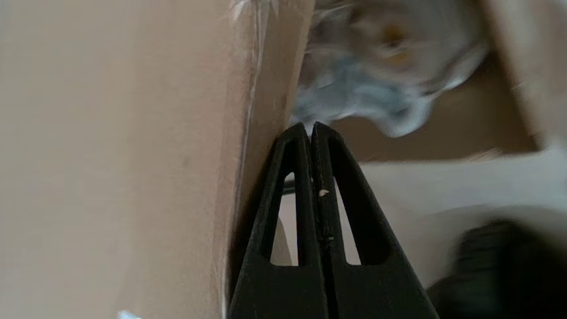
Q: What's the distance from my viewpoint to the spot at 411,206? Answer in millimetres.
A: 518 millimetres
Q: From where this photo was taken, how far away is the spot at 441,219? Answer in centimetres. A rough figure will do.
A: 51 centimetres
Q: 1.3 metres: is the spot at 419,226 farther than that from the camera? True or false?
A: false
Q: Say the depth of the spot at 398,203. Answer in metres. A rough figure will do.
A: 0.52 metres
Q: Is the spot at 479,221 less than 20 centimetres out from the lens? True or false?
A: false
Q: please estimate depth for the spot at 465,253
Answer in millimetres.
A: 505 millimetres
